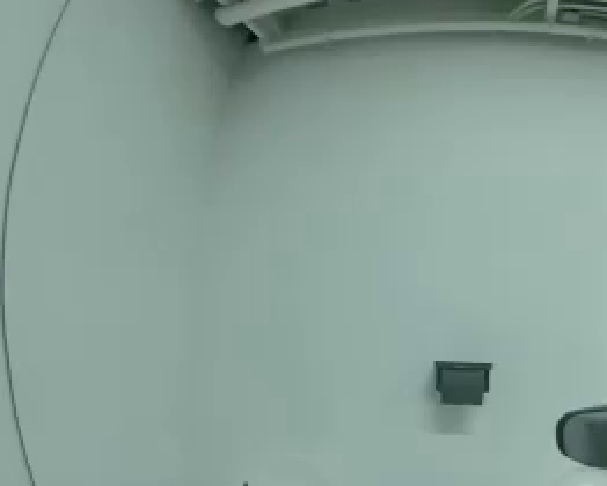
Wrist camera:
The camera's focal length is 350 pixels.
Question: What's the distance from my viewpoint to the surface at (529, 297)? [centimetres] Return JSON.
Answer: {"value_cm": 96.9}

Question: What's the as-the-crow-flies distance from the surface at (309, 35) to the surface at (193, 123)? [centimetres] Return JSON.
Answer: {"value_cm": 68.9}

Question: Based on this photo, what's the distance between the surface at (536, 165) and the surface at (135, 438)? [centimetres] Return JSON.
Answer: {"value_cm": 177.1}

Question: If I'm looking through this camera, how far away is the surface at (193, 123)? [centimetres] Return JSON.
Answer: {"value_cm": 164.9}

